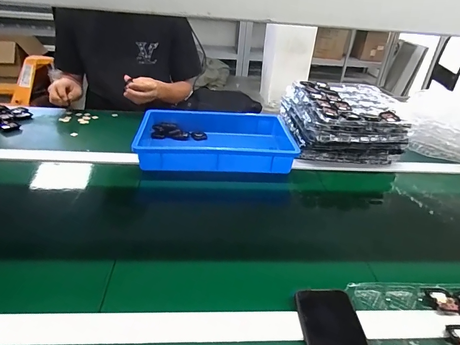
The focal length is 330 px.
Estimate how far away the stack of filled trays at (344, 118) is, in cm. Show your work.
Opposite edges: (281, 117), (410, 123)
Real size ~ 35.9 cm
Apparent size = sqrt((410 - 281)**2 + (123 - 117)**2) = 129 px
Distance from the camera = focal length * real size / apparent size = 330 * 35.9 / 129 = 91.8 cm
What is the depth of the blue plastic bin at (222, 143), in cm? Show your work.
Opposite edges: (130, 145), (299, 148)
Real size ~ 43.0 cm
Apparent size = sqrt((299 - 130)**2 + (148 - 145)**2) = 169 px
Distance from the camera = focal length * real size / apparent size = 330 * 43.0 / 169 = 84.0 cm
